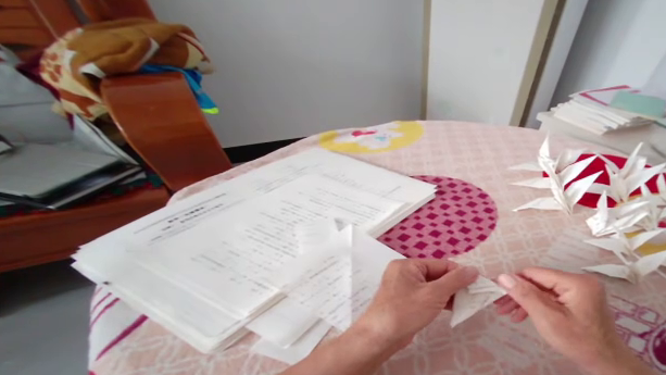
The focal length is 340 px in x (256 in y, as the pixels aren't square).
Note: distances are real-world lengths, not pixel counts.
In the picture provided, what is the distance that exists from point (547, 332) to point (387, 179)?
1.283ft

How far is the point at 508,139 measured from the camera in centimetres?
66.7

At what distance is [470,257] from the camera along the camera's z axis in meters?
0.377

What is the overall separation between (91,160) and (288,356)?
863mm

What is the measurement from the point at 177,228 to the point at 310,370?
1.083 ft

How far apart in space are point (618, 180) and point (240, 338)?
0.540 m

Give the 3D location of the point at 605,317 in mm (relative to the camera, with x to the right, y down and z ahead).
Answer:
(189, 119, 184)

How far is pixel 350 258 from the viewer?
39.4cm

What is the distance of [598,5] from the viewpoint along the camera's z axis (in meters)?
1.111

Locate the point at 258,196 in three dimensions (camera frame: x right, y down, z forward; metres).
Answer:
(-0.098, 0.022, 0.544)

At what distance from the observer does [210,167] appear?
90.6 centimetres

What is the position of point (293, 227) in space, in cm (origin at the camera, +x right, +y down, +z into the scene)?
(-4.7, 6.9, 46.3)

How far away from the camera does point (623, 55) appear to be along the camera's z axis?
1.095 metres

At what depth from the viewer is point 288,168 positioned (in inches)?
24.05

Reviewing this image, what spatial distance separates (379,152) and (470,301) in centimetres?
45.1

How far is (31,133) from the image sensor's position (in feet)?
3.757

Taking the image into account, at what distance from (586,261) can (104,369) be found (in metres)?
0.510

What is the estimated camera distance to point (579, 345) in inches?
7.13
